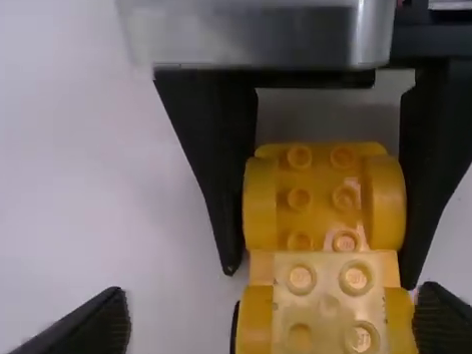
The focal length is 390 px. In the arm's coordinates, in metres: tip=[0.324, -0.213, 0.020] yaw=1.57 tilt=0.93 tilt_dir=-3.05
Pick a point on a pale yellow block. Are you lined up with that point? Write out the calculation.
Pale yellow block: at (328, 316)
Spot straight below the gripper: (280, 314)
Gap right in the picture ≈ 0.014 m
Gap up in the picture ≈ 0.000 m
Picture right, in the arm's axes = (cos(yaw), sin(yaw)) = (cos(1.57), sin(1.57)) = (0.001, 1.000)
Picture up, in the arm's axes = (-sin(yaw), cos(yaw)) = (-1.000, 0.001)
Move = gap right · picture right + gap up · picture up = 0.014 · (0.001, 1.000) + 0.000 · (-1.000, 0.001) = (0.000, 0.014) m
New position = tip + move = (0.324, -0.213) + (0.000, 0.014) = (0.324, -0.199) m
Distance to move = √(0.000² + 0.014²) = 0.014 m
Lined up (within 0.02 m)? 0.014 < 0.02, so yes
